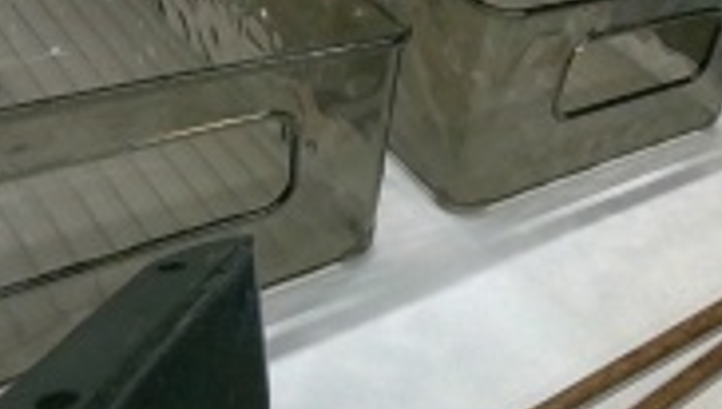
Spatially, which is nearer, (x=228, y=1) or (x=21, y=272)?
(x=21, y=272)

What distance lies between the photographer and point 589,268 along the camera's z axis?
278 millimetres

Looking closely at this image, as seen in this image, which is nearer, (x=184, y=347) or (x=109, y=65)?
(x=184, y=347)

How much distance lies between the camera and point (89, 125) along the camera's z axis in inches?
7.57

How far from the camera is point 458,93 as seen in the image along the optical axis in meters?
0.268

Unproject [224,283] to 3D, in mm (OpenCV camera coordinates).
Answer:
(-13, 8, 91)

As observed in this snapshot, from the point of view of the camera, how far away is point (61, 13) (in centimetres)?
36.6

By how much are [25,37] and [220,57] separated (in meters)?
0.074

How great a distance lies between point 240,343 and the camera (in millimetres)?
95

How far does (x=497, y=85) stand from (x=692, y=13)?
0.290 feet

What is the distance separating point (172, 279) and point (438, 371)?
15.8cm

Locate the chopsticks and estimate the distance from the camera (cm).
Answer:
(608, 383), 23.7 cm

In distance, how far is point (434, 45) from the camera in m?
0.271

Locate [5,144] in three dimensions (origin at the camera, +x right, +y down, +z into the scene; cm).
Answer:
(-6.8, -1.2, 18.5)

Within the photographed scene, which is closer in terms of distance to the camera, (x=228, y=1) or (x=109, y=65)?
(x=228, y=1)

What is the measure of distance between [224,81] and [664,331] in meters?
0.152

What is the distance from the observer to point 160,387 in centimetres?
7.7

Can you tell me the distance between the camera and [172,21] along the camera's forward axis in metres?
0.364
